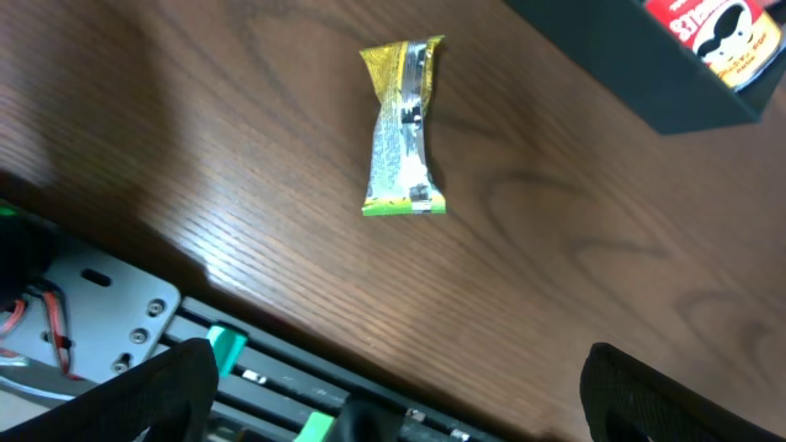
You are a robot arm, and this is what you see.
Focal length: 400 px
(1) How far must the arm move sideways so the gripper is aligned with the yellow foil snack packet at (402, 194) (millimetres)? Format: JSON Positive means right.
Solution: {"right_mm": 4}
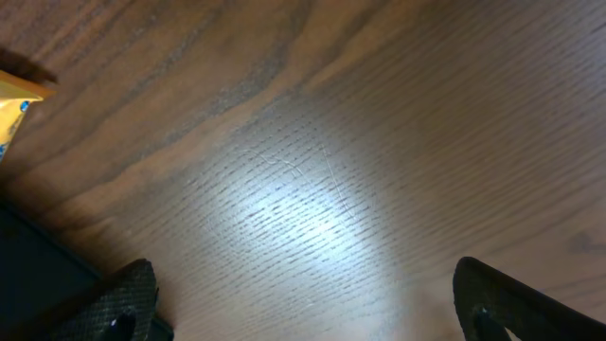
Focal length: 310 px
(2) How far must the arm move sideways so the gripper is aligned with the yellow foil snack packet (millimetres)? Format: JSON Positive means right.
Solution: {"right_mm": -128}
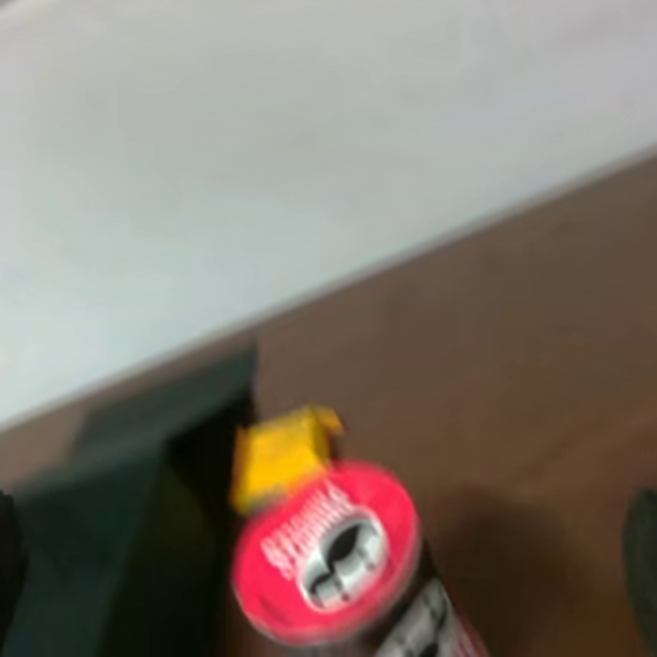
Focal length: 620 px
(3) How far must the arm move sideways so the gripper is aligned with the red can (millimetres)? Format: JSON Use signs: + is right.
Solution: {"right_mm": 8}
